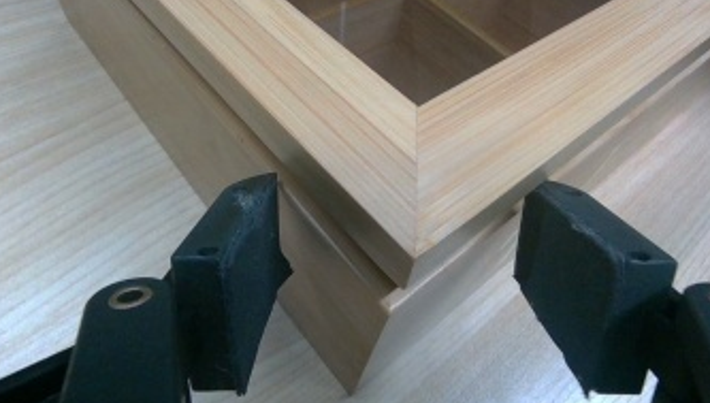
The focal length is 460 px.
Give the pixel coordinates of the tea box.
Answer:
(418, 154)

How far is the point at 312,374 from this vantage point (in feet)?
0.491

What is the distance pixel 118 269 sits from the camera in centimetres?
16.3

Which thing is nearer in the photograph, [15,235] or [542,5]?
[15,235]

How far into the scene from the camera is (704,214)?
203mm

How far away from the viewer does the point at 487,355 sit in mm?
158

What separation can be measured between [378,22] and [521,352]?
0.403 ft

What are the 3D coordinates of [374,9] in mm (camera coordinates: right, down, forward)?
(6, -62, 148)

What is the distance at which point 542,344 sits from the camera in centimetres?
16.2

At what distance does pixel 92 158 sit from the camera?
0.188 meters

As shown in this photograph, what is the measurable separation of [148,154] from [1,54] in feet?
0.319

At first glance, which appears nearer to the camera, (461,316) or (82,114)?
(461,316)

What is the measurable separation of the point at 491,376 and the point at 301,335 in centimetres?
6.5

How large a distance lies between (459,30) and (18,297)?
16.8 cm

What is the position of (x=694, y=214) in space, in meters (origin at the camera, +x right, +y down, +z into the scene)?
(0.150, 0.006, 0.202)

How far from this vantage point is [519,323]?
0.166 metres

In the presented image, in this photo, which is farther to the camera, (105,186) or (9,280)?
(105,186)

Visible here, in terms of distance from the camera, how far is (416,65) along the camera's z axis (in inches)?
6.45
